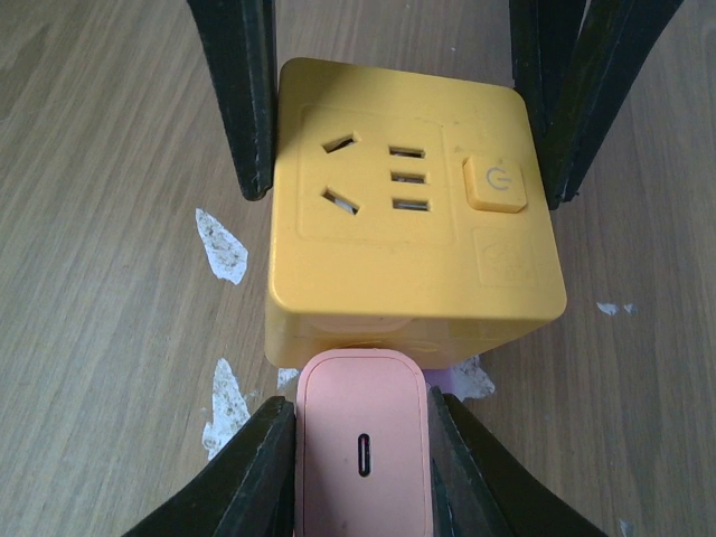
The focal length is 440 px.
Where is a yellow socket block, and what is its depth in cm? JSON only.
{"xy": [414, 248], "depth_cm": 8.4}
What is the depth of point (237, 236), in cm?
18.0
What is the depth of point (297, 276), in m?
0.078
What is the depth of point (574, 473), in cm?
16.2
